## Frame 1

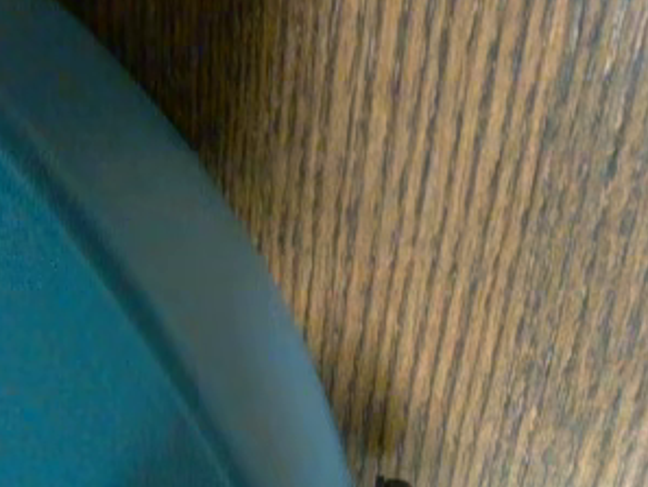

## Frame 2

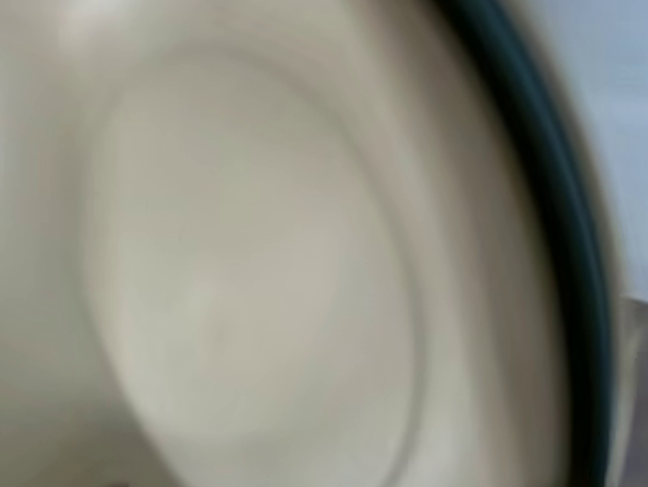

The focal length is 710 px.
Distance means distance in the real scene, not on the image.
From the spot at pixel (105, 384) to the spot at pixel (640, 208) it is 148 millimetres.
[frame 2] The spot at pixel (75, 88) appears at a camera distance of 186 millimetres.
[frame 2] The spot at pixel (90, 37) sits 173 millimetres from the camera.
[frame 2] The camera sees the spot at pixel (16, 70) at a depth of 185 millimetres.
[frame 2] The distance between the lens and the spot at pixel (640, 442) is 167 millimetres.
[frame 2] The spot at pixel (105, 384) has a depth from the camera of 202 millimetres.
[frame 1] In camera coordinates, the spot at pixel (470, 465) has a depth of 97 millimetres.
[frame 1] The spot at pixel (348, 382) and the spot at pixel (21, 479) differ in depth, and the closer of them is the spot at pixel (348, 382).
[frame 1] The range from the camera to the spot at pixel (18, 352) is 110 millimetres.
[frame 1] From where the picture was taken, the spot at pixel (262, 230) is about 91 millimetres away.
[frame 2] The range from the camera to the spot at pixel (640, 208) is 152 millimetres.
